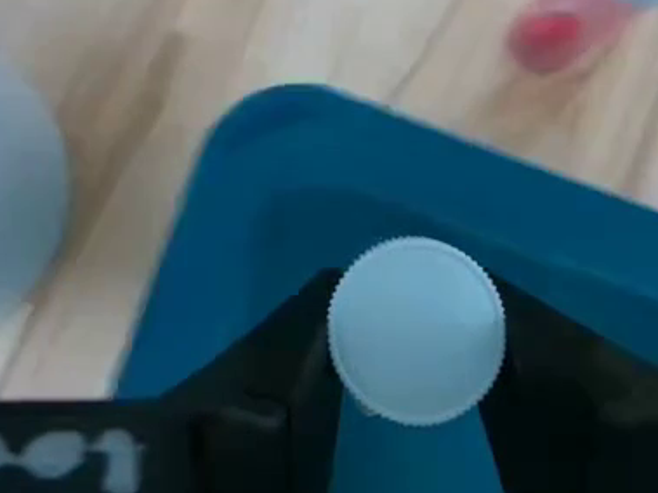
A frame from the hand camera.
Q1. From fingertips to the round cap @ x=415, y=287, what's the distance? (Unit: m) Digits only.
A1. 0.029

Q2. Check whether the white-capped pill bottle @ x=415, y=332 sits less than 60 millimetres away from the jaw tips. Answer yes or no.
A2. Yes

